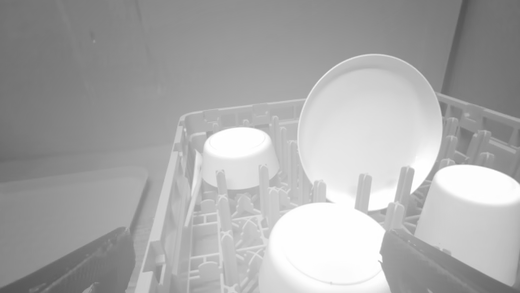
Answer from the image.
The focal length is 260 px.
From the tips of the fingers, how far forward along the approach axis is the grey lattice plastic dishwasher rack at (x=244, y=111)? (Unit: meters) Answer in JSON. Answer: {"result_m": 0.409}
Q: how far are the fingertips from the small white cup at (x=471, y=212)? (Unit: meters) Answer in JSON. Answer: {"result_m": 0.195}
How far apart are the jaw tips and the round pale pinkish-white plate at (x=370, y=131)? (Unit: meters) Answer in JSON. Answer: {"result_m": 0.274}
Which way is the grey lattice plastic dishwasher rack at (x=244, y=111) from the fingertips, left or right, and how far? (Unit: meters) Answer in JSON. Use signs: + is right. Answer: {"right_m": -0.027}
